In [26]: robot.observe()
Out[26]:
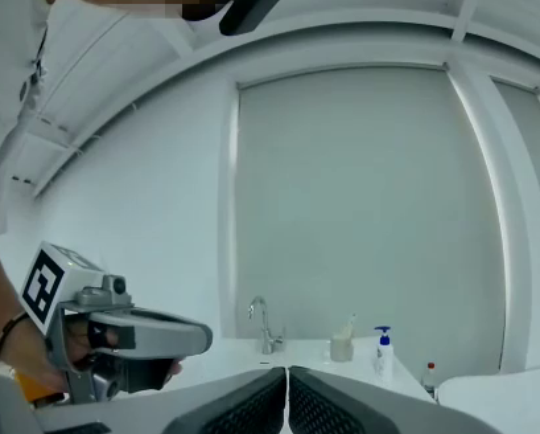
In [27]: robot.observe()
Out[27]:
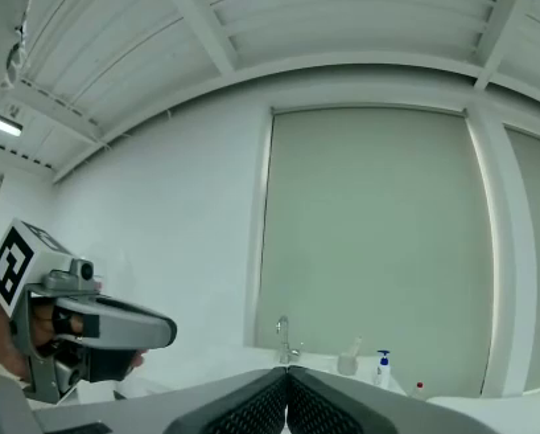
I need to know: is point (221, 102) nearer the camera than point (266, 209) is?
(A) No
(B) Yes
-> (A) No
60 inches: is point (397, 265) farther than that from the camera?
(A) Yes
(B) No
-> (B) No
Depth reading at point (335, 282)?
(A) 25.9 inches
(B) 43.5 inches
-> (B) 43.5 inches
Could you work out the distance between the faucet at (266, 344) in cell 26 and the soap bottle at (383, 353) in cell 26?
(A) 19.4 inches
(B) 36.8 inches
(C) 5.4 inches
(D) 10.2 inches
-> (A) 19.4 inches
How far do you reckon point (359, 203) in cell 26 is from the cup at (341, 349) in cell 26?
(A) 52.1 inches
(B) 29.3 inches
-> (B) 29.3 inches
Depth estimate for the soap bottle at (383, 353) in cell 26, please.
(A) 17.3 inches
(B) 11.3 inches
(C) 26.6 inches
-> (A) 17.3 inches
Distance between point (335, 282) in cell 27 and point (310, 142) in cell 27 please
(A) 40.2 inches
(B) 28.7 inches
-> (A) 40.2 inches
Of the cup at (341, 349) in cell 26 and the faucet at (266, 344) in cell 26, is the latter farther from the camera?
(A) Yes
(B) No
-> (A) Yes
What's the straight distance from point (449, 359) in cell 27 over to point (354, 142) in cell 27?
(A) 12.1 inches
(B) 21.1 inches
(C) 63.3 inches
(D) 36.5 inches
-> (C) 63.3 inches
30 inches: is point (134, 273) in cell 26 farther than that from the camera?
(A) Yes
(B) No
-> (A) Yes
